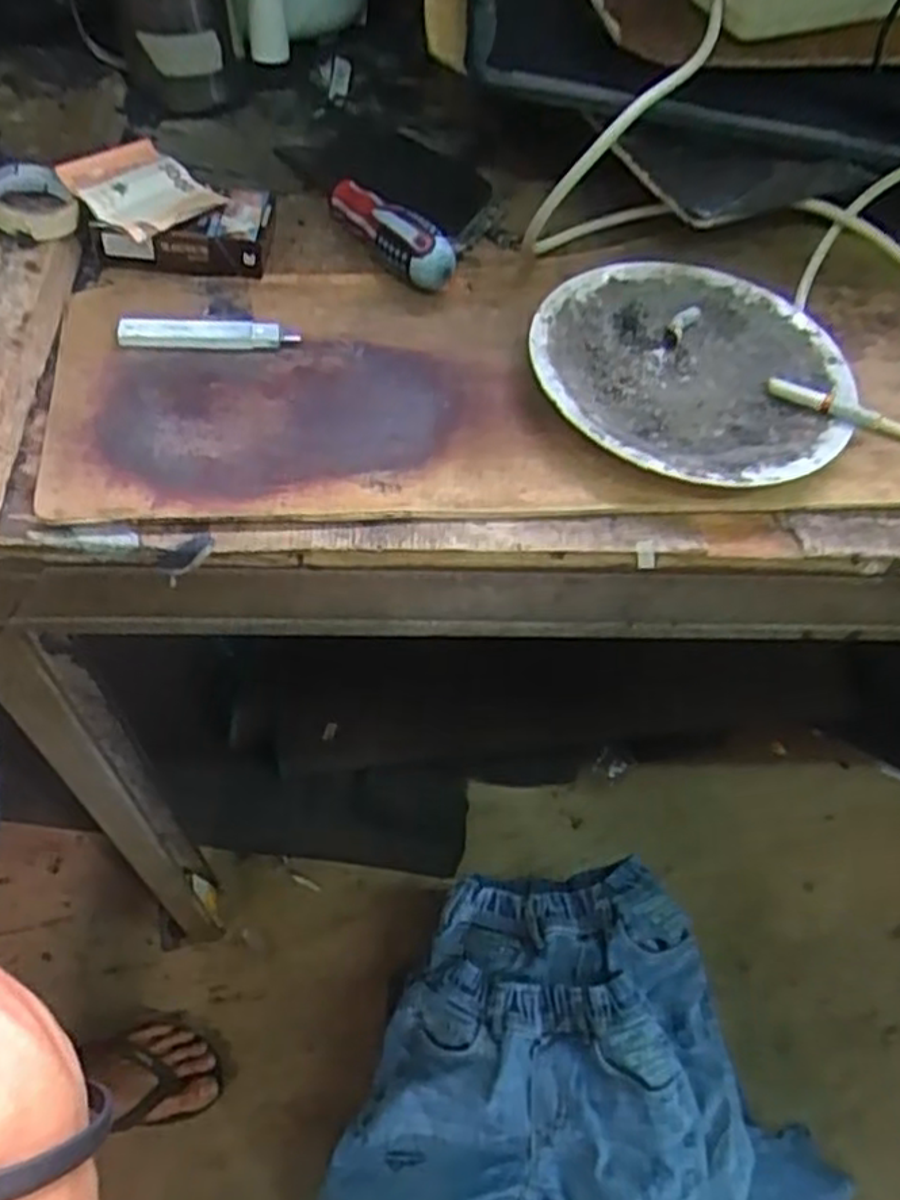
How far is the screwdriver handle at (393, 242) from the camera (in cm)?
49.8
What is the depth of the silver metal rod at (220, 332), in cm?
45.1
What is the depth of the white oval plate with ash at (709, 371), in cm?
46.7
